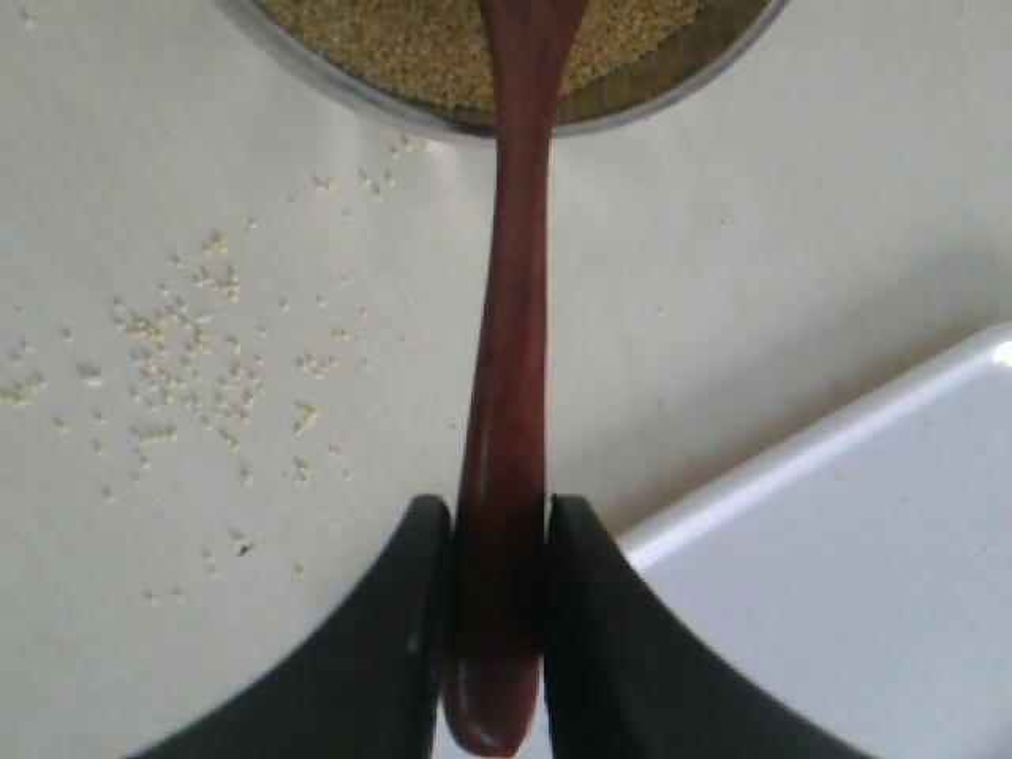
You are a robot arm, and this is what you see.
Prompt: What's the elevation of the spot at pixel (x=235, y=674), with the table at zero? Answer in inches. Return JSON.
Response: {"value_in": 0}

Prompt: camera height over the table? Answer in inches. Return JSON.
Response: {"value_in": 8}

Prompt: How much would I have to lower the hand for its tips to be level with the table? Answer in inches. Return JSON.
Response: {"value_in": 4}

